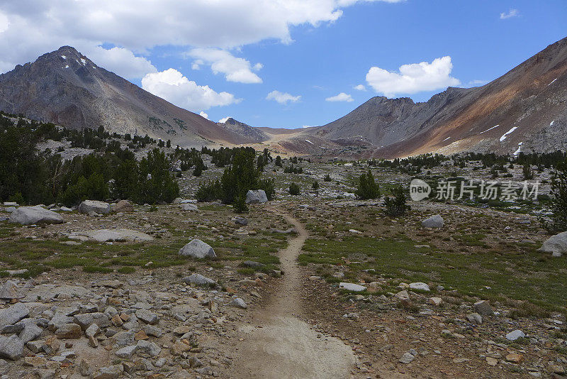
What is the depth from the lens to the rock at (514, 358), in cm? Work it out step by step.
Edges: (505, 356), (522, 359)
True size across the line of sight ≈ 37.3 cm
Apparent size = √((522 − 505)² + (359 − 356)²) = 17 px
Focal length ≈ 320 px
Distance from the camera = focal length × true size / apparent size = 320 × 37.3 / 17 = 702.1 cm
